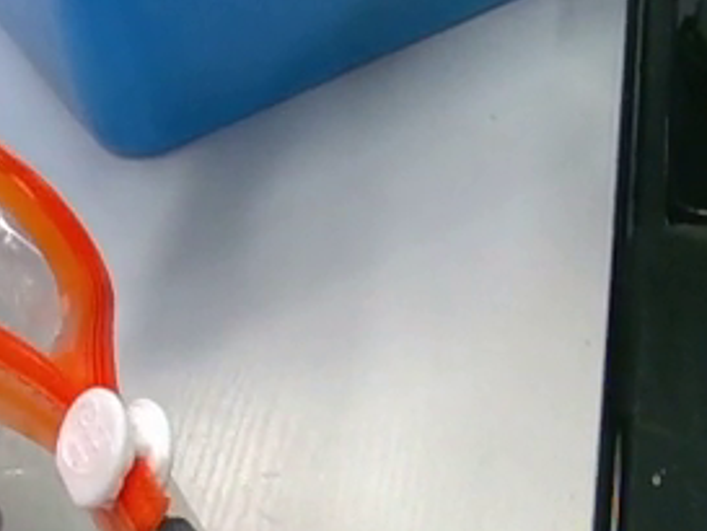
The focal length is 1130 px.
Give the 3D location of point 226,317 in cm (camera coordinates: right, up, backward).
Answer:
(-4.9, -2.0, -42.7)

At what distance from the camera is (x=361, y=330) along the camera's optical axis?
1.400 ft

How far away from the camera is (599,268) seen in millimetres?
452

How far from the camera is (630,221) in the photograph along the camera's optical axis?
472 millimetres

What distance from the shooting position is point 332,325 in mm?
427

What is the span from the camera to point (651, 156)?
1.601 ft

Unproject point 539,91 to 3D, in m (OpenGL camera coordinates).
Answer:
(0.074, 0.071, -0.518)

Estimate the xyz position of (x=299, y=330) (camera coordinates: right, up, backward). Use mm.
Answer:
(-22, -24, -425)

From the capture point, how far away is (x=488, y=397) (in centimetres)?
40.9

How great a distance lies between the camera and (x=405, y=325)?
0.43 m

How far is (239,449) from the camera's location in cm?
38.8

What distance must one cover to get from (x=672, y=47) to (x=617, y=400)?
18.3 cm

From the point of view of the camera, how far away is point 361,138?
49.7 cm
